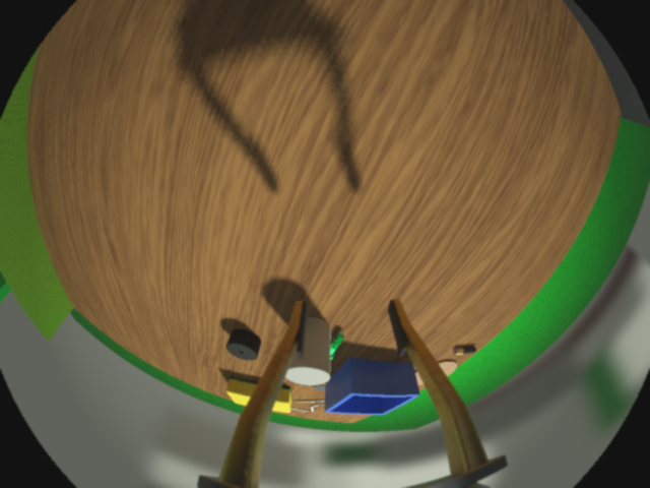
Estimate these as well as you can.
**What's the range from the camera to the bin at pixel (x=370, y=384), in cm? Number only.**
22.8

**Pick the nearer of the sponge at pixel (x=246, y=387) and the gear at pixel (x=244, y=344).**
gear

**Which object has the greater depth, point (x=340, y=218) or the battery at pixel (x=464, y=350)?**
battery at pixel (x=464, y=350)

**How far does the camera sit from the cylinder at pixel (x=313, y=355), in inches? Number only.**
6.9

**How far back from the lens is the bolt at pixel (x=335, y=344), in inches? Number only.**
8.8

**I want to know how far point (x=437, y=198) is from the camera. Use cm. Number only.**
14.6

